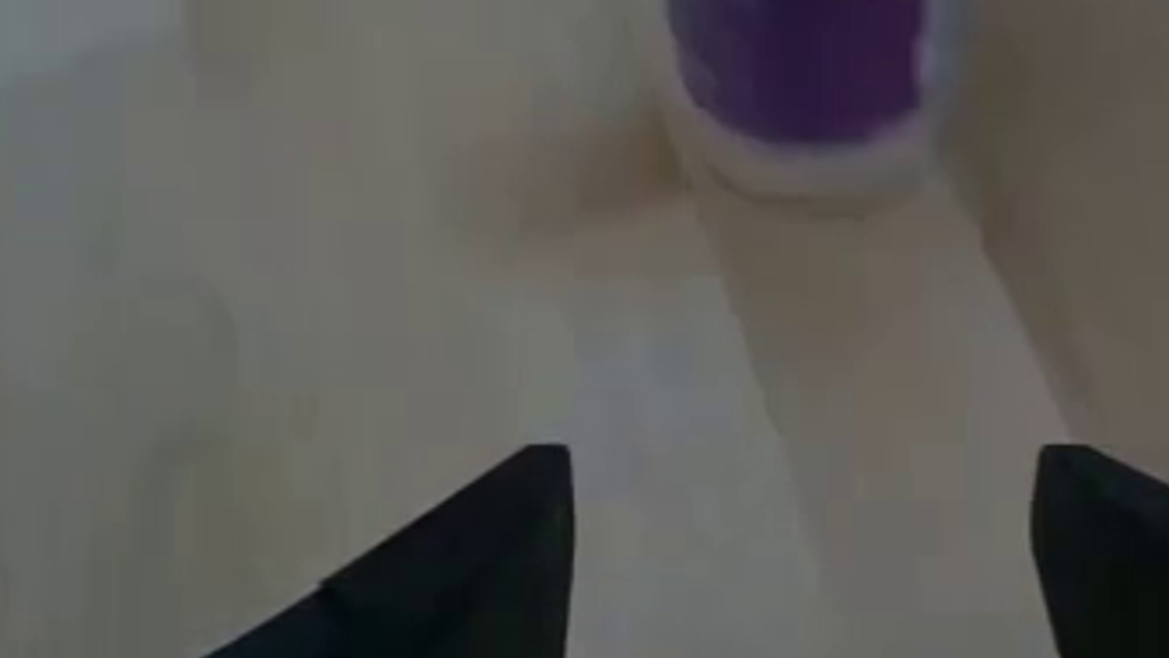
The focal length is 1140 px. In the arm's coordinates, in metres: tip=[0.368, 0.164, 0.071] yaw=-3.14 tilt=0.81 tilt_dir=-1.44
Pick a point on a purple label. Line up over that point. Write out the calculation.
Purple label: at (813, 26)
Where the gripper would land: (831, 619)
Gap right in the image ≈ 0.003 m
Gap up in the image ≈ 0.061 m
Image right, in the arm's axes = (cos(yaw), sin(yaw)) = (cos(-3.14), sin(-3.14)) = (-1.000, -0.002)
Image up, in the arm's axes = (-sin(yaw), cos(yaw)) = (0.002, -1.000)
Move = gap right × image right + gap up × image up = 0.003 × (-1.000, -0.002) + 0.061 × (0.002, -1.000) = (-0.003, -0.061) m
New position = tip + move = (0.368, 0.164) + (-0.003, -0.061) = (0.365, 0.103) m
Length of the move = √((-0.003)² + (-0.061)²) = 0.061 m
Lined up to begin with (within 0.02 m)? 0.061 ≥ 0.02, so no
